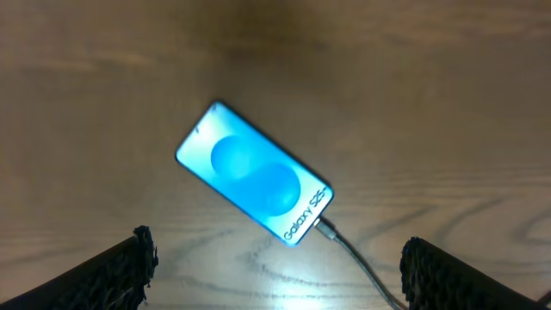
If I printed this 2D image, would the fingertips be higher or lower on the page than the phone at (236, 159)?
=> lower
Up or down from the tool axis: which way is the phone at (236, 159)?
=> down
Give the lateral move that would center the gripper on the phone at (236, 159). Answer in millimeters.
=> 41 mm to the left
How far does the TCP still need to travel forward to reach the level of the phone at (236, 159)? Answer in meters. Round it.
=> 0.18 m
